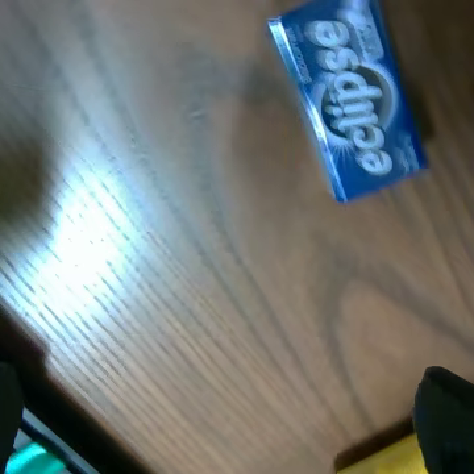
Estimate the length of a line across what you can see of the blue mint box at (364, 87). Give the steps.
Real size: about 3.5 cm
Endpoints: (306, 110), (396, 75)
Apparent size = sqrt((396 - 306)^2 + (110 - 75)^2) = 97 px
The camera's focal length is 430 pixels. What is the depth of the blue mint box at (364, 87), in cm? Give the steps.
Depth = focal length * real size / apparent size = 430 * 3.5 / 97 = 15.5 cm
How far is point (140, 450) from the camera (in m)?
0.256
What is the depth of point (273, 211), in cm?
19.9
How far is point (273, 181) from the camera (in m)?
0.194
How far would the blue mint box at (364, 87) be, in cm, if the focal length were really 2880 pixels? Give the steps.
Depth = focal length * real size / apparent size = 2880 * 3.5 / 97 = 103.9 cm
